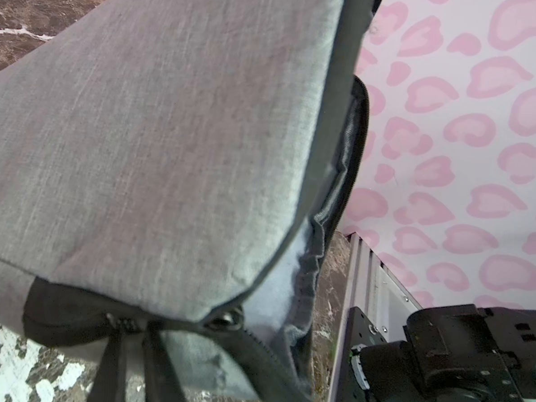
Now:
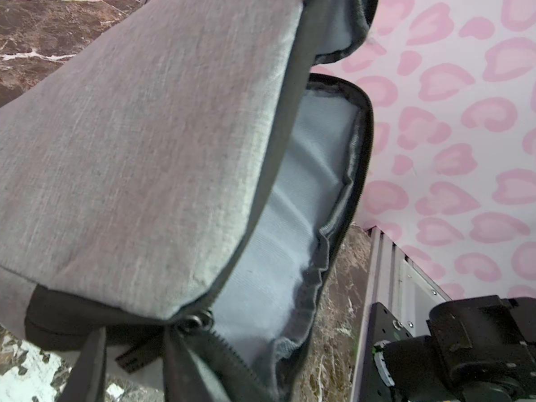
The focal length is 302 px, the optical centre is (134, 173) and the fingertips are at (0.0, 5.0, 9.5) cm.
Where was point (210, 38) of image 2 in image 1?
[239, 2]
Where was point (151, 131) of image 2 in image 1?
[171, 105]
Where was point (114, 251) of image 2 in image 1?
[131, 241]
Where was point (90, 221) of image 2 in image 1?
[99, 207]
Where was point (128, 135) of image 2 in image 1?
[143, 109]
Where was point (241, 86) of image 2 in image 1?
[283, 55]
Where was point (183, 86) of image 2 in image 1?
[209, 55]
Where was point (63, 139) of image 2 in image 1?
[64, 113]
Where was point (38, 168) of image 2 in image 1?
[33, 144]
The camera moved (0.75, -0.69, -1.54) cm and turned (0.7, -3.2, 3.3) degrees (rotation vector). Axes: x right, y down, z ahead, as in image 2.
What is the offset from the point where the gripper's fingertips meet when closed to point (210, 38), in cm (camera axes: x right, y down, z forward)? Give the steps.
Same point in image 1: (239, 2)
Lens distortion: small
With the camera's turn undone = (239, 2) rotated by (-0.7, 3.2, -3.3) degrees = (247, -3)
Parallax in y = -3 - 38 = -41 px
Pixels from centre = -3 - 173 = -176 px
Depth = (focal length * move down - pixels from centre * move ahead) / parallax = (302 * (-0.69) - (-176) * (-1.54)) / (-41) = (-208.38 - 271.04) / (-41) = -479.42 / (-41) = 11.7 cm
Right of the camera ~ 2.9 cm
Down from the camera ~ -4.9 cm
From the fingertips = (right, down, depth) - fingertips = (2.9, -4.9, 11.7) - (0.0, 5.0, 9.5) = (2.9, -9.9, 2.2) cm
Is that point where the fingertips would close? no
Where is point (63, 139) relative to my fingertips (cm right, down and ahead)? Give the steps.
Same point in image 1: (64, 113)
Lens distortion: small
With the camera's turn undone = (64, 113) rotated by (-0.7, 3.2, -3.3) degrees = (79, 121)
Parallax in y = 121 - 139 = -18 px
Pixels from centre = 121 - 173 = -52 px
Depth = (focal length * move down - pixels from centre * move ahead) / parallax = (302 * (-0.69) - (-52) * (-1.54)) / (-18) = (-208.38 - 80.08) / (-18) = -288.46 / (-18) = 16.0 cm
Right of the camera = (x - centre x) * depth / focal length = (63 - 134) * 16.0 / 302 = -3.8 cm
Down from the camera = (y - centre y) * depth / focal length = (139 - 173) * 16.0 / 302 = -1.8 cm
From the fingertips = (right, down, depth) - fingertips = (-3.8, -1.8, 16.0) - (0.0, 5.0, 9.5) = (-3.8, -6.8, 6.5) cm
Is that point where the fingertips would close? no
